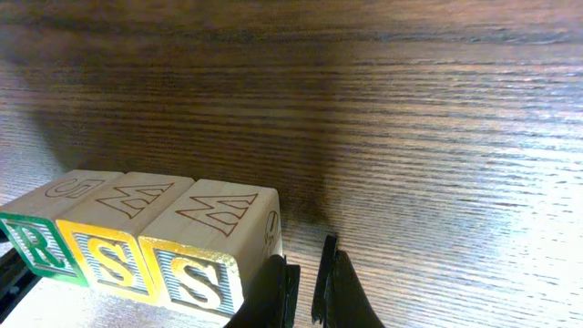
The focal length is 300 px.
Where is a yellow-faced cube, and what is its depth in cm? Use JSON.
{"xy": [102, 224], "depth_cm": 8.3}
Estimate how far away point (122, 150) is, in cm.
10.9
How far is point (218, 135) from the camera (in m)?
0.093
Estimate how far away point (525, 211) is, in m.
0.075
